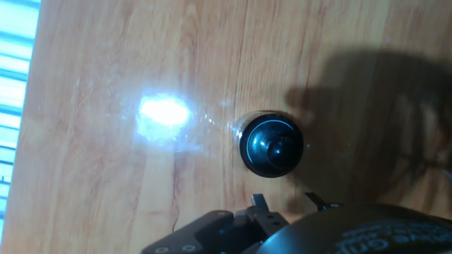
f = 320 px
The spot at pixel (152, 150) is 0.0 cm above the table.
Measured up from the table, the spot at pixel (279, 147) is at 15.2 cm.
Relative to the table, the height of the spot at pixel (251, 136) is 11.9 cm.
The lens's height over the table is 42.4 cm.
